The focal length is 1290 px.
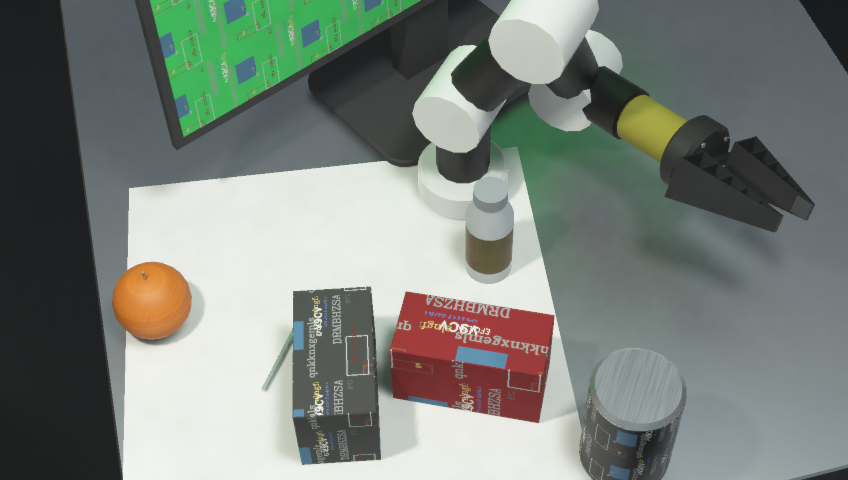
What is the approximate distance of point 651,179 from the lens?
4.112 ft

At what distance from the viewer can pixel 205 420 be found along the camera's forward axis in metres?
1.096

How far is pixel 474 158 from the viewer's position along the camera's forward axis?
1182 millimetres

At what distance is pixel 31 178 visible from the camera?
2254mm

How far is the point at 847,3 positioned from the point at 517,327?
1.695 metres

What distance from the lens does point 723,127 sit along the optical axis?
1.111 metres

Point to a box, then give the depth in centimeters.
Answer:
[335,376], 102.9 centimeters

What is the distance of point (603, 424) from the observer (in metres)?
0.977

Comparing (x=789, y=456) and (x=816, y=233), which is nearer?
(x=789, y=456)

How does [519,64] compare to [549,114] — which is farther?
[549,114]

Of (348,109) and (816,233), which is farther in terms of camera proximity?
(348,109)

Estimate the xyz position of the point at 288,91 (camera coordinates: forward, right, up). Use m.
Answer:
(1.337, -0.141, 0.154)

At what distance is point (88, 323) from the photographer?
6.763 ft

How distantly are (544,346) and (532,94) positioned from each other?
267mm

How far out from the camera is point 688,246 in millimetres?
1202

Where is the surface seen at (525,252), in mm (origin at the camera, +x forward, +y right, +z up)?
(1199, 94, -12)

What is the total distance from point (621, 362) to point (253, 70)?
41.8 cm

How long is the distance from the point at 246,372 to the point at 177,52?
281 millimetres
